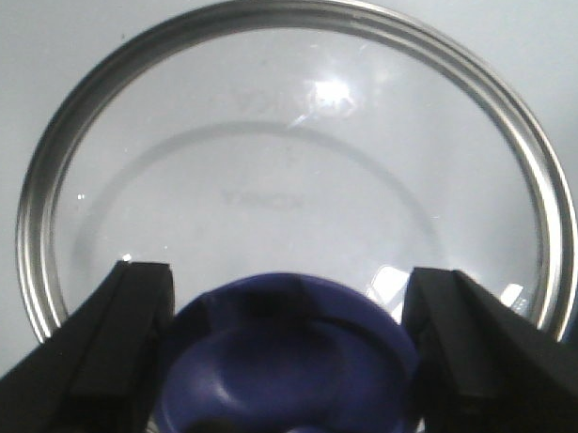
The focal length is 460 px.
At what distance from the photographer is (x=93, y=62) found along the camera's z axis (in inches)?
7.23

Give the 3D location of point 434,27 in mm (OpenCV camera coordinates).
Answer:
(58, -76, 183)

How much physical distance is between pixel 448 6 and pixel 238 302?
15.0 centimetres

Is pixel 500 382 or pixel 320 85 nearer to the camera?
pixel 500 382

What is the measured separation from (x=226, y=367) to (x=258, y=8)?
0.10 m

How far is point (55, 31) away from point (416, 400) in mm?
182

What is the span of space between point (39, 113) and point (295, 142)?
0.11 m

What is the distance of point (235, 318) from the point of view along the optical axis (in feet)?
0.33

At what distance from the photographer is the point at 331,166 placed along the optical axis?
0.20m

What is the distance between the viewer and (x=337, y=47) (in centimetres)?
18.3

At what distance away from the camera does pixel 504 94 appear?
0.14 meters

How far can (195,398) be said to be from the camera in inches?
3.93

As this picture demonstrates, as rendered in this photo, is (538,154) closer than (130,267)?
No

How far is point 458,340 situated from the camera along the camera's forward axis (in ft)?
0.29

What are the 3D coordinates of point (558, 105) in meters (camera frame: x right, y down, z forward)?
(0.113, -0.046, 0.192)

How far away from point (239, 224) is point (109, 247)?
0.06m

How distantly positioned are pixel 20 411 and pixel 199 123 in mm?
140

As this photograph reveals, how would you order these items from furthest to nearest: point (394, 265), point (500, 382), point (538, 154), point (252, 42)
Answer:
point (394, 265) > point (252, 42) > point (538, 154) > point (500, 382)

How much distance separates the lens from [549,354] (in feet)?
0.25

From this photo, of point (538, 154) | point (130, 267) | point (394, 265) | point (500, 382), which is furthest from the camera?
point (394, 265)

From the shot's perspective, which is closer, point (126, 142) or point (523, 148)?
point (523, 148)

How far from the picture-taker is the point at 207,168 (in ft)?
0.64

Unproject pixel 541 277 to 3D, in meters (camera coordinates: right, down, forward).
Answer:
(0.077, 0.018, 0.143)
